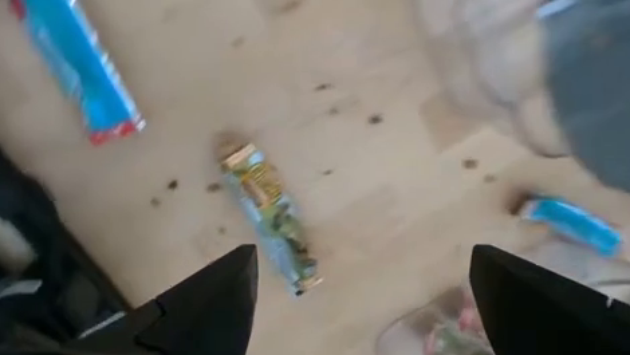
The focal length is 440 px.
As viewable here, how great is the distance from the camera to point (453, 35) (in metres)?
0.355

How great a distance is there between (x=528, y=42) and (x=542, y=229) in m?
0.185

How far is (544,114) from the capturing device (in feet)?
1.296

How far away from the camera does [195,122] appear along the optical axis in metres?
0.327

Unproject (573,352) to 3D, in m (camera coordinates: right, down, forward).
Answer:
(0.042, 0.029, 0.068)

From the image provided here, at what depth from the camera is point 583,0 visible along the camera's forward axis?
0.370 m

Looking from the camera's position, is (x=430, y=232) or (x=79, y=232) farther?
(x=430, y=232)

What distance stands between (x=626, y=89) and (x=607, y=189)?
0.102m

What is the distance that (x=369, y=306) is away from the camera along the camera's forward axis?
0.407 meters

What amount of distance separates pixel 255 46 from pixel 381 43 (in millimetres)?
99

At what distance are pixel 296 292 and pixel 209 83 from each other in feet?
0.603

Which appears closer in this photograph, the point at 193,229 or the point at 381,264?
the point at 193,229

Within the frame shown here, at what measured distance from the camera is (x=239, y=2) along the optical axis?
312mm

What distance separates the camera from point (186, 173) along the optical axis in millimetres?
336

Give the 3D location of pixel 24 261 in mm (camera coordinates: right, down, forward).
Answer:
(-212, 62, 315)

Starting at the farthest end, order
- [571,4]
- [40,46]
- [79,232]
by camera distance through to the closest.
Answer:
[571,4] > [79,232] > [40,46]

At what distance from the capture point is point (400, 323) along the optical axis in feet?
1.385

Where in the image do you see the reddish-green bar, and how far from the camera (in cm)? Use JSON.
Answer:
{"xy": [272, 217], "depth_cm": 34.2}
